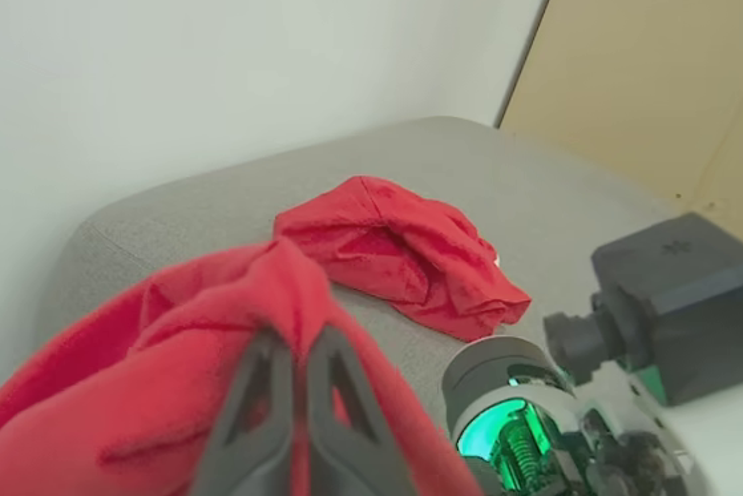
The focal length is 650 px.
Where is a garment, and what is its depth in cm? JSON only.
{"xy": [391, 241], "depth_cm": 54.1}
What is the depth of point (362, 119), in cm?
112.0
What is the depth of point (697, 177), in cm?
154.1
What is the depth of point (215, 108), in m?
0.790
